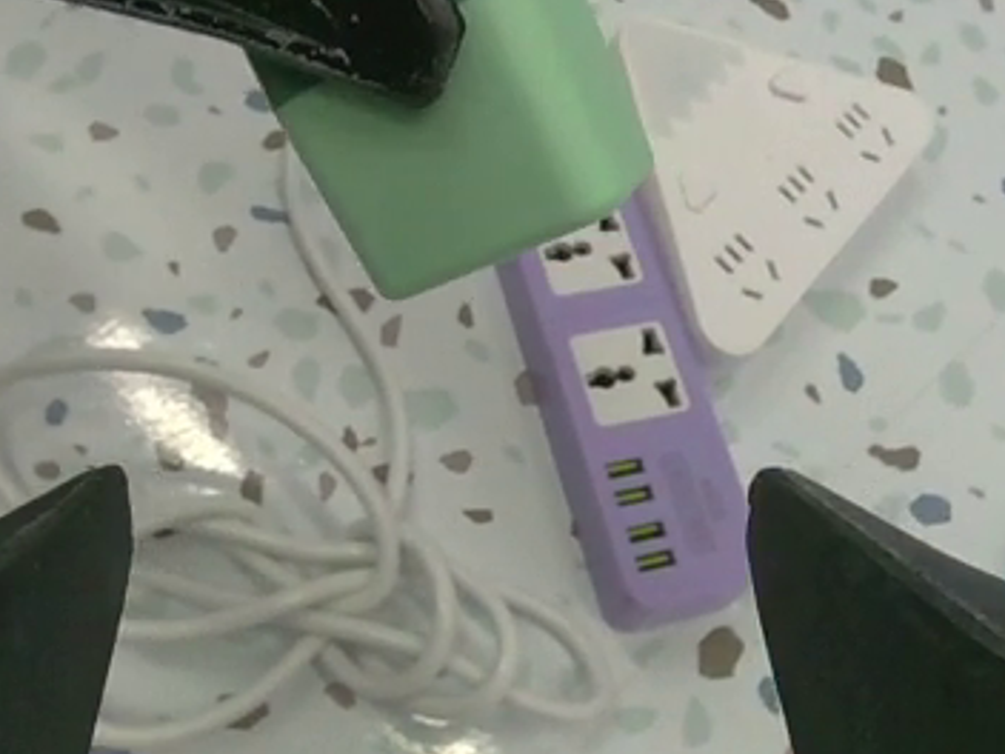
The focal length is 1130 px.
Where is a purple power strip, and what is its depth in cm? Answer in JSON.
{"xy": [649, 481], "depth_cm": 36.1}
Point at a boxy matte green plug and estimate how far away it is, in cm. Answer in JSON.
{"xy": [529, 147], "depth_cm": 14.0}
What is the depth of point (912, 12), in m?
0.504
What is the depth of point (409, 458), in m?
0.380
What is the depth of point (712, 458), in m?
0.366
